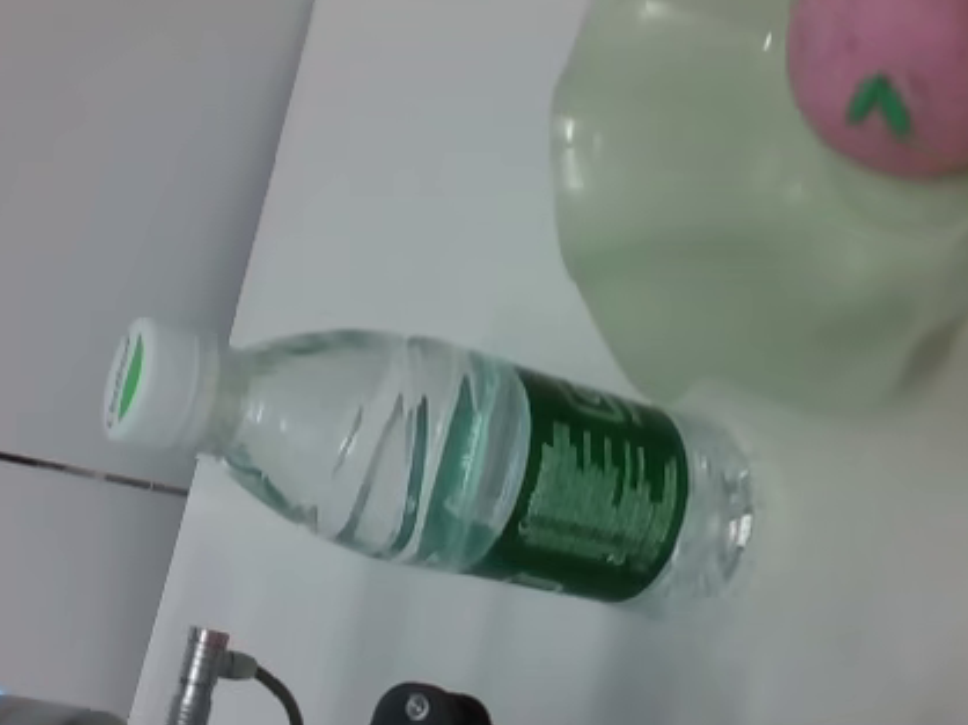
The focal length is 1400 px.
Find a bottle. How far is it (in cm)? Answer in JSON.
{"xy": [418, 450], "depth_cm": 34.6}
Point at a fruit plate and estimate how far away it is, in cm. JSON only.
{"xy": [737, 253], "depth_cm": 40.2}
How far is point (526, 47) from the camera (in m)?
0.585
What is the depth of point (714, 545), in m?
0.392
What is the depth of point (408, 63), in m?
0.686
